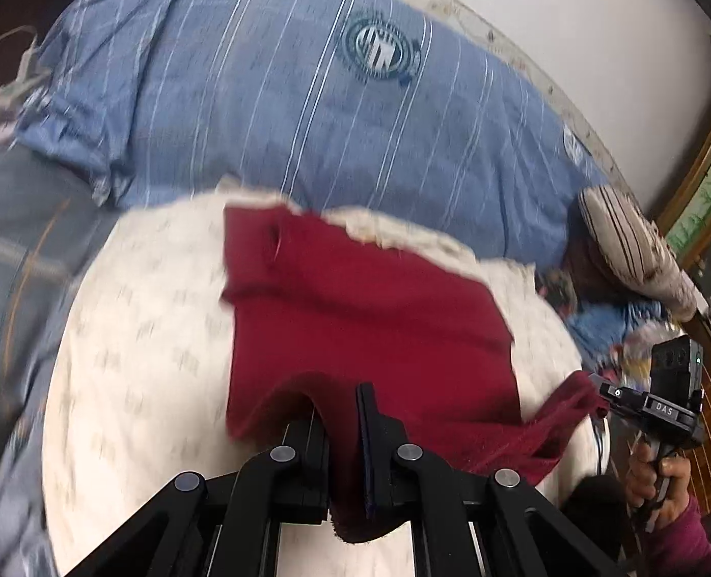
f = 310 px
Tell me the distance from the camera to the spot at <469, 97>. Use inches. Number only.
21.0
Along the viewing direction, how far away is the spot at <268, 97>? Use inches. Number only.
17.7
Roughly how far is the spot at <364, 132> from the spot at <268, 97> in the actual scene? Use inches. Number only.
7.0
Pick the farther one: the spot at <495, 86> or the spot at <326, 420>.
spot at <495, 86>
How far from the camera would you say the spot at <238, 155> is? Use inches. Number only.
18.5
